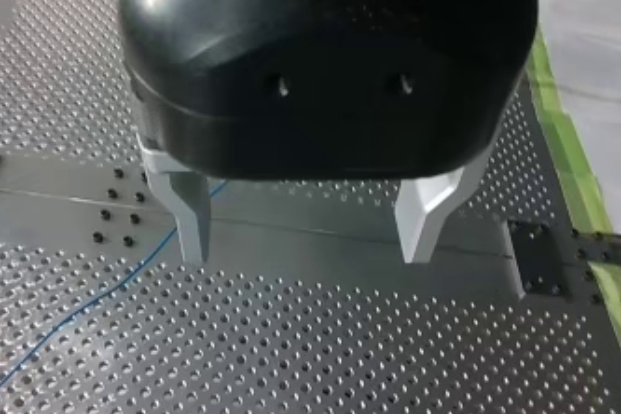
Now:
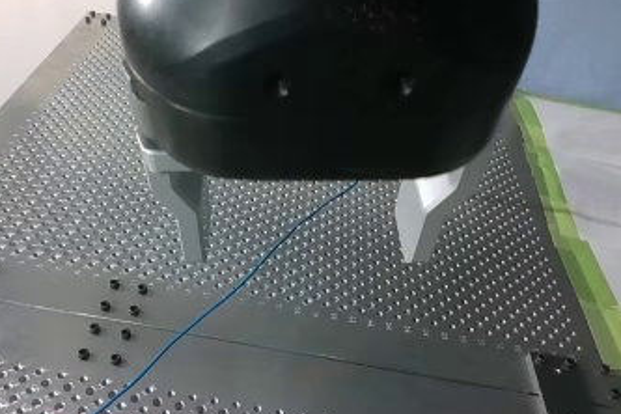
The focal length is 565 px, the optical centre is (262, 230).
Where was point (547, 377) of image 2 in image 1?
[521, 242]
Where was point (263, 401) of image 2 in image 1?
[265, 272]
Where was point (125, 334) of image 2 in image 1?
[134, 219]
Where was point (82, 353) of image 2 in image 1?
[96, 236]
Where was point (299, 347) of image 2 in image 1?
[294, 224]
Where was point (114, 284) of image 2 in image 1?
[118, 173]
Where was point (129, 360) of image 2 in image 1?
[140, 242]
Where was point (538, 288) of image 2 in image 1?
[518, 161]
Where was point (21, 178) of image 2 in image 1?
[15, 71]
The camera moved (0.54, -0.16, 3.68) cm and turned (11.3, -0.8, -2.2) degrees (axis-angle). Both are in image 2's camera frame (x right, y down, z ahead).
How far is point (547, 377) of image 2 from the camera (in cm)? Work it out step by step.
Same point in image 1: (521, 242)
Lens distortion: small
With the camera's turn undone = (521, 242) rotated by (-11.3, 0.8, 2.2) degrees = (535, 366)
Disparity in x = 535 − 547 = -12 px
Pixels from centre = 535 − 262 = 273 px
Depth = (focal length × move right − pixels from centre × move ahead) / disparity = (565 × 0.54 − 273 × 3.68) / (-12) = (305.1 − 1004.64) / (-12) = -699.54 / (-12) = 58.3 cm
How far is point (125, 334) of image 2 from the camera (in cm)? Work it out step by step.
Same point in image 1: (134, 219)
Lens distortion: small
With the camera's turn undone = (134, 219) rotated by (-11.3, 0.8, 2.2) degrees = (139, 326)
Disparity in x = 139 − 125 = 14 px
Pixels from centre = 139 − 262 = -123 px
Depth = (focal length × move right − pixels from centre × move ahead) / disparity = (565 × 0.54 − (-123) × 3.68) / 14 = (305.1 − (-452.64)) / 14 = 757.74 / 14 = 54.1 cm
